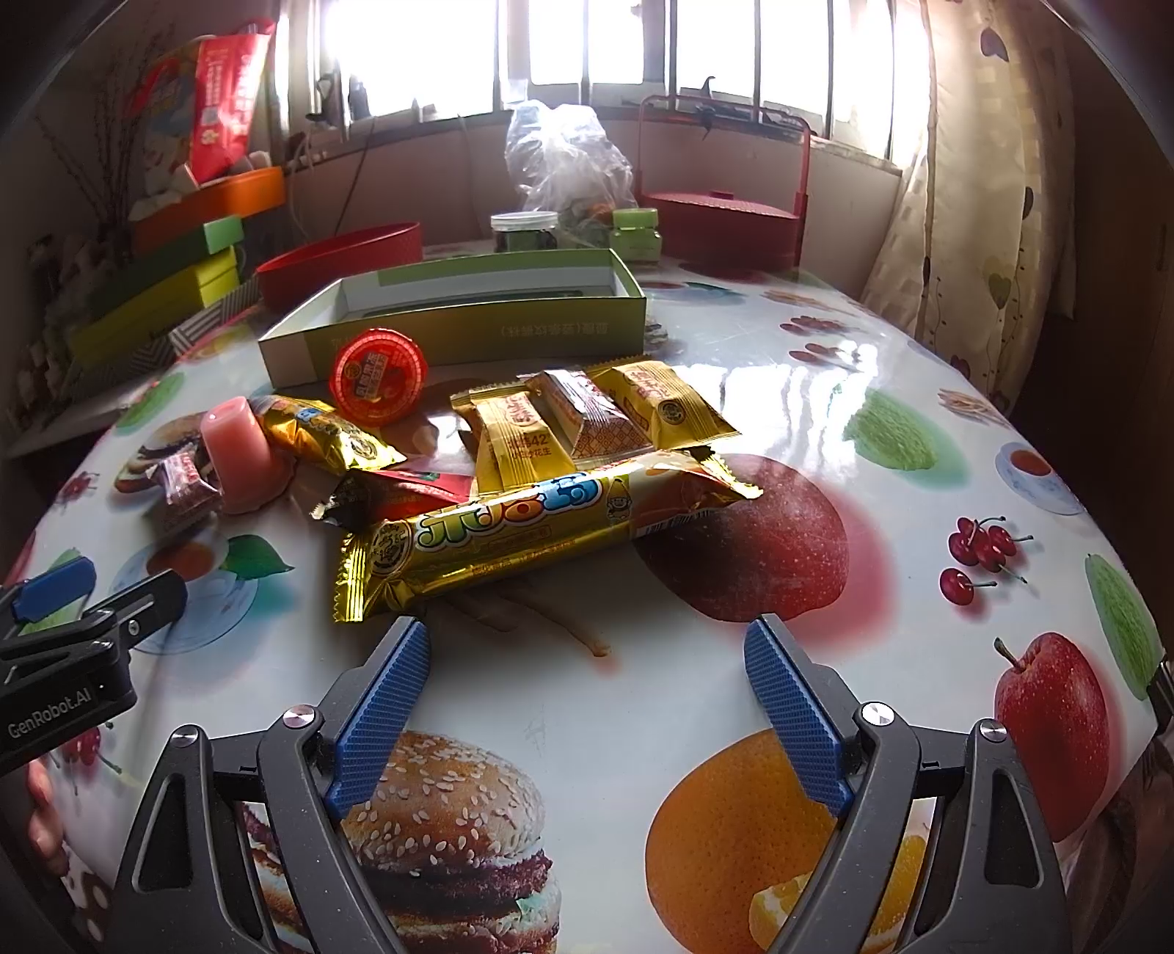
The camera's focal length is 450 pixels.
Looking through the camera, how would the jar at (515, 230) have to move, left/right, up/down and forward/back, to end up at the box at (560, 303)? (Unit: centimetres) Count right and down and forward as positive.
(+5.6, +16.2, -15.9)

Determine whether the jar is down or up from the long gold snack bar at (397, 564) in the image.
up

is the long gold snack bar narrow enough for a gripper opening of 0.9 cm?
No

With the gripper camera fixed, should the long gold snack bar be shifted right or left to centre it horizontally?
right

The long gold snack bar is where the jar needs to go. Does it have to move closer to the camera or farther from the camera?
closer

